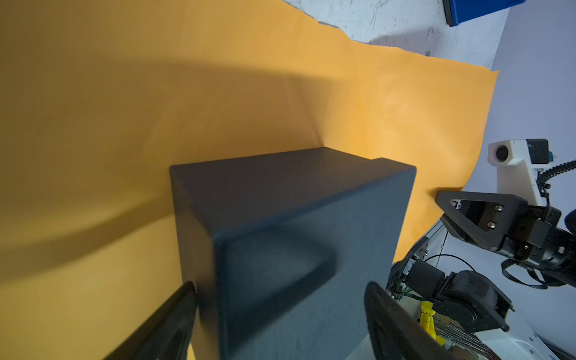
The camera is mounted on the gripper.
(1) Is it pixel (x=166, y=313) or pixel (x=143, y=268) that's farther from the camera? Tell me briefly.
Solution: Pixel (x=143, y=268).
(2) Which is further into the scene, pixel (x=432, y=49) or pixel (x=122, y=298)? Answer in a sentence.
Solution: Pixel (x=432, y=49) is deeper.
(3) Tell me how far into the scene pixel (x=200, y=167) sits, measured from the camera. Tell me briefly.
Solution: Estimated at 115 mm.
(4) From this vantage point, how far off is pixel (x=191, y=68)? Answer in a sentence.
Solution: It's roughly 103 mm from the lens.
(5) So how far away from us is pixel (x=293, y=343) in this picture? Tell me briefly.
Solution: Estimated at 103 mm.
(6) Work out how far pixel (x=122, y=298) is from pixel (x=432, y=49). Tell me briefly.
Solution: Somewhere around 380 mm.
